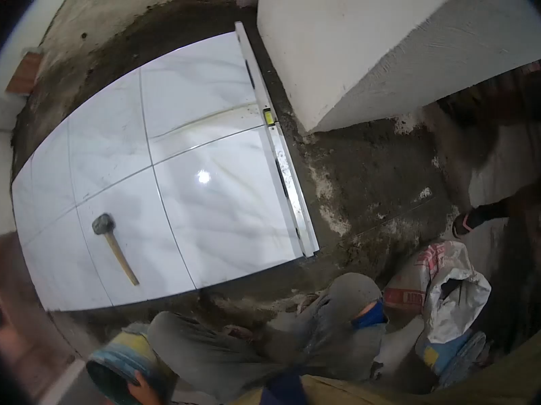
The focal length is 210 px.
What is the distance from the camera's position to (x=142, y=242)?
1.856 ft

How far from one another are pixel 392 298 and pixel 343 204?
39.8 centimetres

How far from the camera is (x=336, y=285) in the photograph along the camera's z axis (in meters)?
0.372

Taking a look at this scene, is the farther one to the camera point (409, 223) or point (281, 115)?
point (409, 223)

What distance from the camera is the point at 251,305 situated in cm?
62.2

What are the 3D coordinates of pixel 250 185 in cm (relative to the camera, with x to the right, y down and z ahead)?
(-5.6, -4.7, 58.9)

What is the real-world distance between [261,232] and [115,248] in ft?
1.632

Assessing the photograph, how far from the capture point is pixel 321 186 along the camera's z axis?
0.615 meters

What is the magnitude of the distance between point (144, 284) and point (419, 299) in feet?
2.905

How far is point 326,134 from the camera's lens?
0.605 metres

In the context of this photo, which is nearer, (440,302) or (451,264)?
(451,264)

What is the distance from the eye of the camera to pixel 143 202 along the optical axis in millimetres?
562

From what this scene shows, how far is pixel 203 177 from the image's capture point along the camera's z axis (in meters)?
0.575

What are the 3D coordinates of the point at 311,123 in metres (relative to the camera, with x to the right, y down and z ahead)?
(0.099, -0.195, 0.482)

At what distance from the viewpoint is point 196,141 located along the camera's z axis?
0.564m

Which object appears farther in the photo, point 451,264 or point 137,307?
point 137,307

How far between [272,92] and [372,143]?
0.357 m

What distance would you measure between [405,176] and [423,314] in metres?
0.486

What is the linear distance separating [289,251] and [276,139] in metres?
0.323

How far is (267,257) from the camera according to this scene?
60.6 cm

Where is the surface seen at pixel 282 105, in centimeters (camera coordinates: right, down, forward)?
(3.3, -28.9, 57.6)
